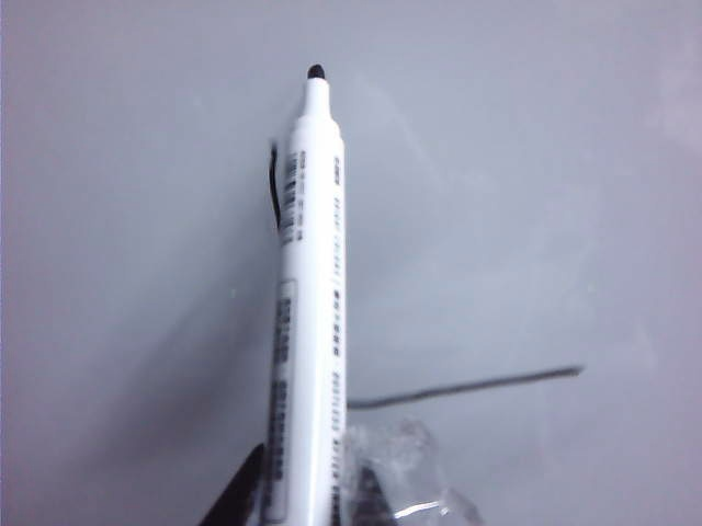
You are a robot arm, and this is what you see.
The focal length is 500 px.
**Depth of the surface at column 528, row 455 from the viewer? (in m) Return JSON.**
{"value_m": 0.190}

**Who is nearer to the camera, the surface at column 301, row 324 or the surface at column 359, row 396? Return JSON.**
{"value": "surface at column 301, row 324"}

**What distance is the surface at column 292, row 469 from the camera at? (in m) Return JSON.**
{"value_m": 0.084}

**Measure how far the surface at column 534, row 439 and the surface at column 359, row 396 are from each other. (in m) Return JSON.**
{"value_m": 0.067}

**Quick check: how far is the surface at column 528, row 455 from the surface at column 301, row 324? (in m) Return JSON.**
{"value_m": 0.135}

